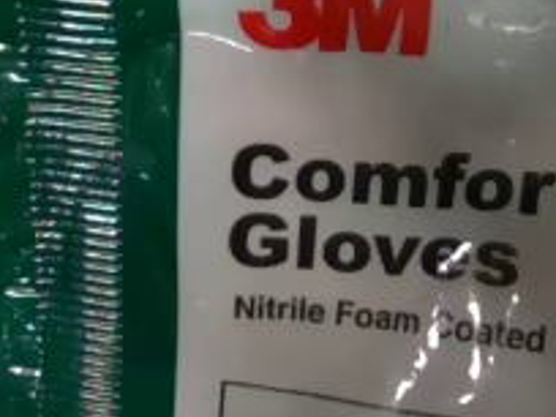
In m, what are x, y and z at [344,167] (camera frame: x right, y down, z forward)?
(0.006, -0.004, 0.082)

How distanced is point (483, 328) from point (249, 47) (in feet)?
0.112

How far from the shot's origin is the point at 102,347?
8.7 cm

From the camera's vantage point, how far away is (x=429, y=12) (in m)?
0.078

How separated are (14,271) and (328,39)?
3.8cm

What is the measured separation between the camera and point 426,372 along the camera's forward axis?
0.275 ft

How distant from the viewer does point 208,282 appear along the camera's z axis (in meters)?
0.084

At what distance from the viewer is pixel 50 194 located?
0.279 ft

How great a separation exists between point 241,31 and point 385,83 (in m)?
0.014

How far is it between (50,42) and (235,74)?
1.7 cm

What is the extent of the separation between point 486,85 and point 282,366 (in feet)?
0.106

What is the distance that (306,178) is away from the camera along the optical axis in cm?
8.2

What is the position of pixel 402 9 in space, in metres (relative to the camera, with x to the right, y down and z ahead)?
(0.011, -0.018, 0.078)

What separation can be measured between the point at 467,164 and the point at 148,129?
2.9 cm

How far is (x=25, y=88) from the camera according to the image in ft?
0.272

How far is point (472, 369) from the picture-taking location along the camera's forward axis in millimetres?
84

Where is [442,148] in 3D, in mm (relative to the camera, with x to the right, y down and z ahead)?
(15, -5, 81)

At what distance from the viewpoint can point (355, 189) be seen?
0.082m
